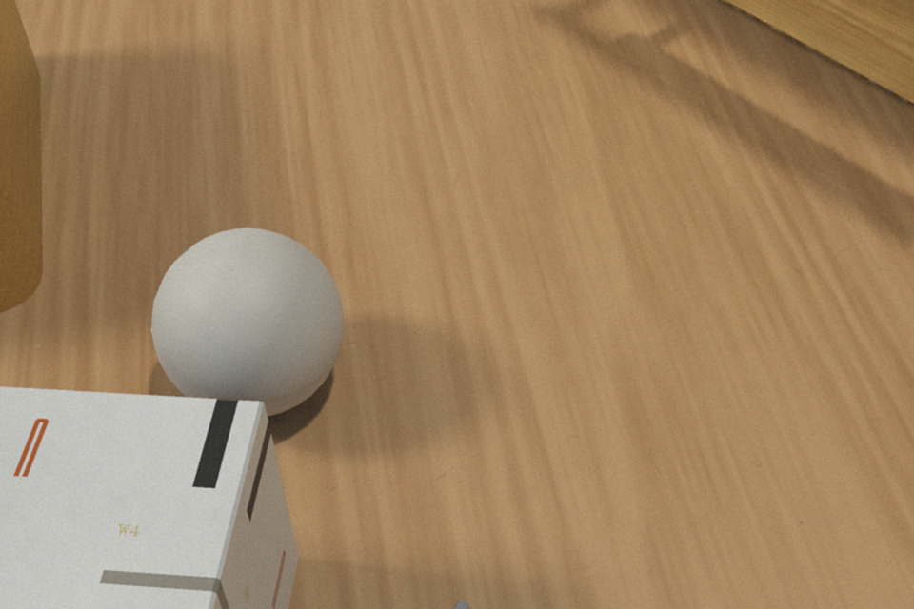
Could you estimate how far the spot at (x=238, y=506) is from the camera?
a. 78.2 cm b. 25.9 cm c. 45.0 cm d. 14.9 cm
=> b
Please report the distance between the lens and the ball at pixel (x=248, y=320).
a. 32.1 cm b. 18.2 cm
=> a
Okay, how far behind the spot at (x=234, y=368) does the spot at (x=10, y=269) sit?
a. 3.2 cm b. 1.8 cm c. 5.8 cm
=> c
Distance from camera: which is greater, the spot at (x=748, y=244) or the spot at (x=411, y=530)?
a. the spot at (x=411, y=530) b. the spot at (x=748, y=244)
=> b
